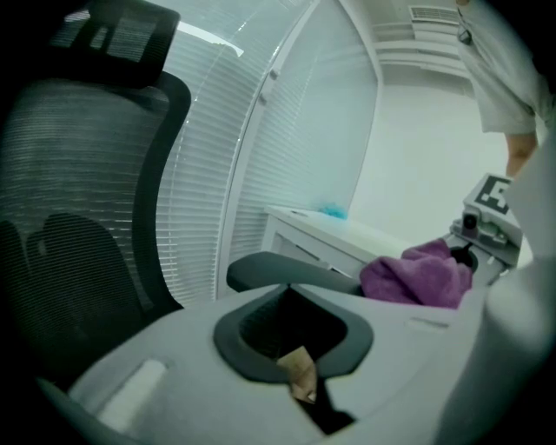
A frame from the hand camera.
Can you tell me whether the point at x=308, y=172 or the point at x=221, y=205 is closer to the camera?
The point at x=221, y=205 is nearer the lens.
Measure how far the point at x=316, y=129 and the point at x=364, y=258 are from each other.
The distance is about 592 millimeters.
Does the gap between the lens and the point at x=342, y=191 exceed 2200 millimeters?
no
